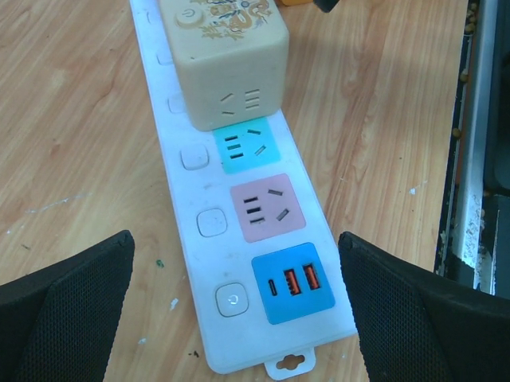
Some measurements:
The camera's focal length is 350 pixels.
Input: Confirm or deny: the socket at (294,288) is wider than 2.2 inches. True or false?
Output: false
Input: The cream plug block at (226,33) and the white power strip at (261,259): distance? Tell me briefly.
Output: Just about 4 inches.
